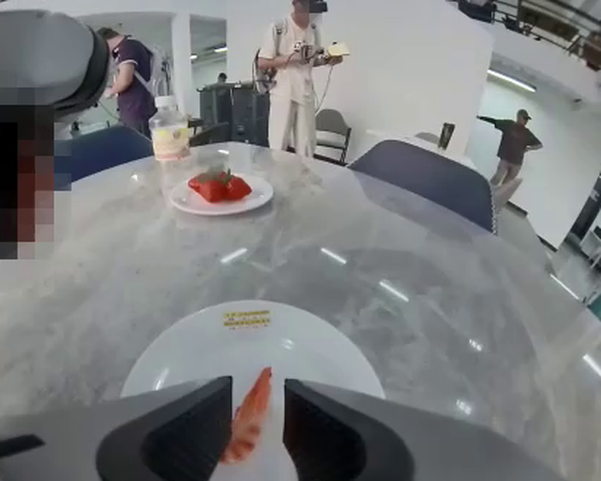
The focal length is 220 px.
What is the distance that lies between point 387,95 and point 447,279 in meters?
2.820

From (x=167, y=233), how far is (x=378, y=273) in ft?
0.795

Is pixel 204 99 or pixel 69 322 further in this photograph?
pixel 204 99

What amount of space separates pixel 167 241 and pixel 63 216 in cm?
23.6

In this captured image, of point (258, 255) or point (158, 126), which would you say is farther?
point (158, 126)

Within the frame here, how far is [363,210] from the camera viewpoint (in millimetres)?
349

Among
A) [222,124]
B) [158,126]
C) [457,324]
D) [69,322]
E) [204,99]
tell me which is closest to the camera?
[69,322]

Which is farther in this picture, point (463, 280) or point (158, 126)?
point (158, 126)

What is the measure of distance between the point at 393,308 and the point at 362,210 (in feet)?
0.624

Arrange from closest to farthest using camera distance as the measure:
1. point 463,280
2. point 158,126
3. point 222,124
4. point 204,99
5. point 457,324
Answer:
point 457,324
point 463,280
point 158,126
point 222,124
point 204,99

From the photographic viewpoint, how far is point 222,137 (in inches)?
64.80

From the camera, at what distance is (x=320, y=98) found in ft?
9.136

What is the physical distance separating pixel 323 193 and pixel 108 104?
9288 millimetres

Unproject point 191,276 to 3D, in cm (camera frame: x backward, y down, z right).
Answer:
(-18.4, 3.1, -9.9)

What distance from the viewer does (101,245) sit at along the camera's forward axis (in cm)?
19.7

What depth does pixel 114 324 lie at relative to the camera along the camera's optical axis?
12.7 centimetres

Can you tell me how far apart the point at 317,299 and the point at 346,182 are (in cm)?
31.6

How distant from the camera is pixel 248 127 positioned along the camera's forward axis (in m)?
3.069

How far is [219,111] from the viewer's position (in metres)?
3.225

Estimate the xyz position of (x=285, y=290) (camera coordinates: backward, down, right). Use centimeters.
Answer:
(-18.8, 4.4, -1.3)

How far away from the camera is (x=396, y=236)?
0.298 meters

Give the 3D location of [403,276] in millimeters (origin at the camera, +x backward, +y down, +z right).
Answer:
(-231, 36, 112)

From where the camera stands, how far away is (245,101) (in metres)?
2.872
